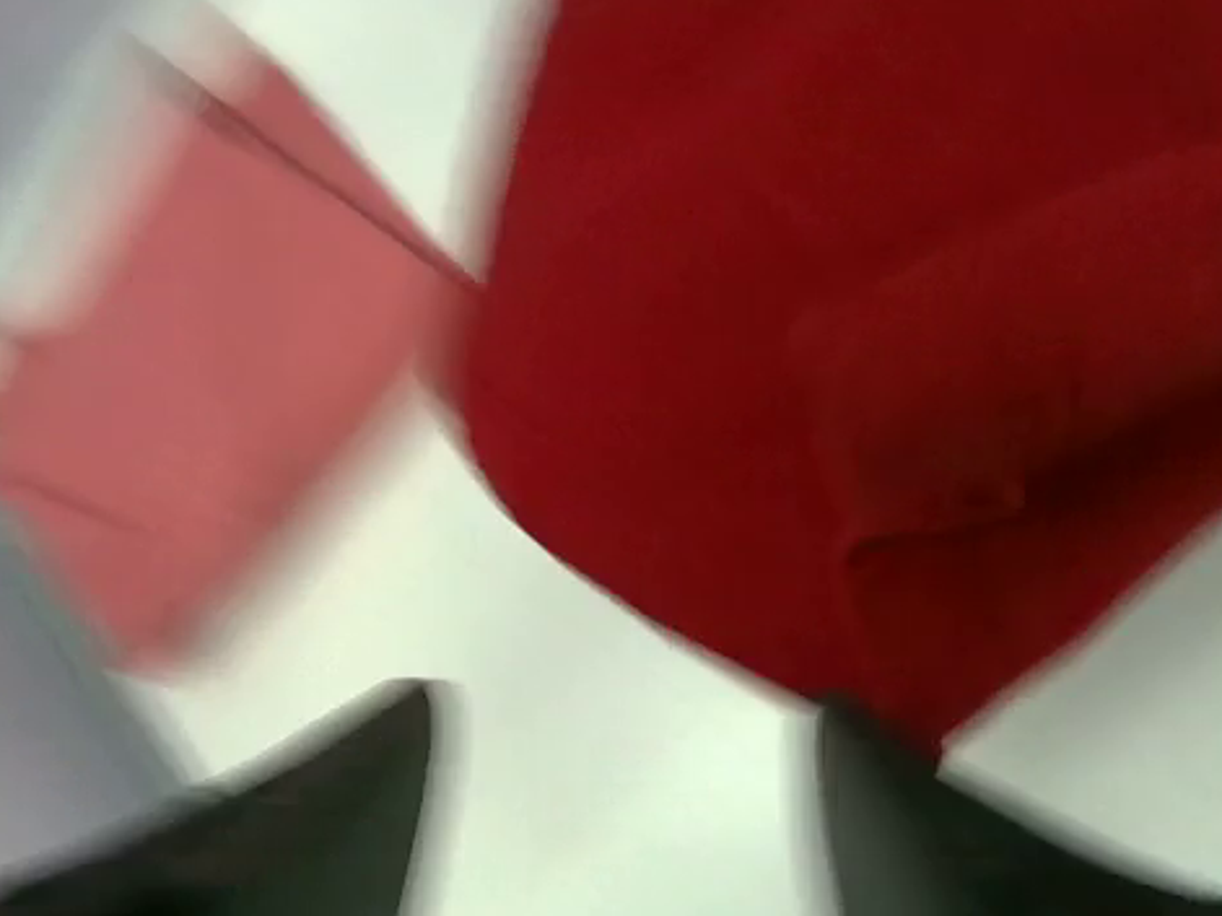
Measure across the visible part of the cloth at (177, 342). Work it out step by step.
Real size ≈ 26.2 cm
Endpoints: (28, 529), (338, 142)
Size in the image = sqrt((338 - 28)^2 + (529 - 142)^2) = 496 px
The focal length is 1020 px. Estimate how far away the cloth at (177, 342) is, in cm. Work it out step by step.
Depth = focal length * real size / size in the image = 1020 * 26.2 / 496 = 53.9 cm
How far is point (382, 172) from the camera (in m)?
0.525
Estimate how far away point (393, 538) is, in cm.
50.6
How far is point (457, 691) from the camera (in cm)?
48.7
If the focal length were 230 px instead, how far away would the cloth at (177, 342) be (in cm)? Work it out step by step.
Depth = focal length * real size / size in the image = 230 * 26.2 / 496 = 12.1 cm
